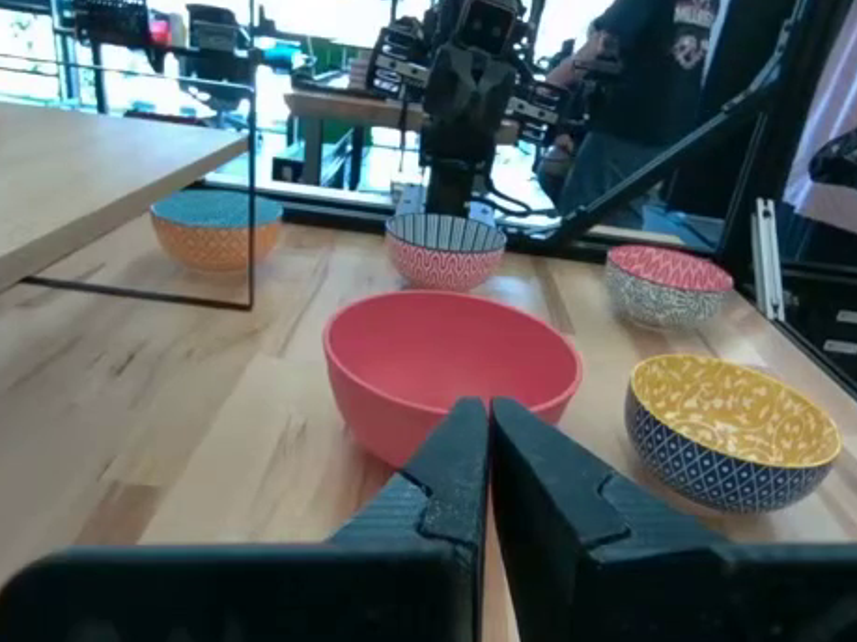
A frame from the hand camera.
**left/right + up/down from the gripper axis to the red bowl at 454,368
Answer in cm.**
Right by 0.5 centimeters and down by 12.1 centimeters

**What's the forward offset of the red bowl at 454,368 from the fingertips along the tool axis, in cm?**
Approx. 28.9 centimeters

